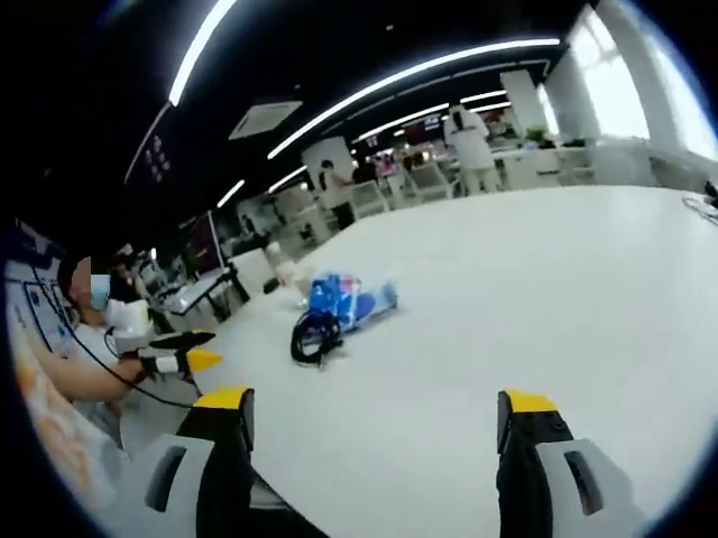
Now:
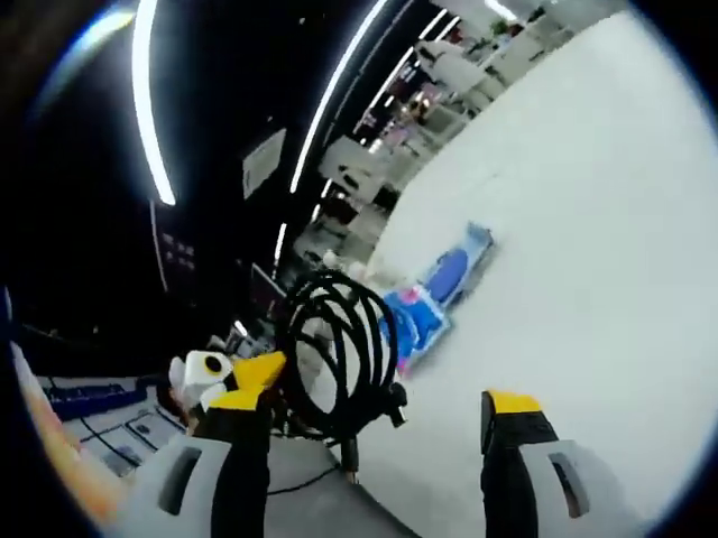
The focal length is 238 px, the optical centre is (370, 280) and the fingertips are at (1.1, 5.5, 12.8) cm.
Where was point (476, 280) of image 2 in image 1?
[371, 325]
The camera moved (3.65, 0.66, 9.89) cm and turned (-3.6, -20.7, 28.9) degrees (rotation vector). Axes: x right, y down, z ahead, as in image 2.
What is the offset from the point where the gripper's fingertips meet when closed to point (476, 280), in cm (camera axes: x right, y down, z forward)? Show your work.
In image 1: (371, 325)
Lens distortion: small
Corrected for the turn = (371, 325) rotated by (3.6, 20.7, -28.9) degrees = (477, 284)
Parallax in y = 284 − 280 = 4 px, too small to triangulate
Depth by eye ≈ 30.0 cm
Right of the camera ≈ 14.3 cm
Down from the camera ≈ 0.1 cm
Offset = (right, down, depth) − fingertips = (14.3, 0.1, 30.0) − (1.1, 5.5, 12.8) = (13.2, -5.4, 17.2) cm
If I closed now, would that point be between the fingertips? no
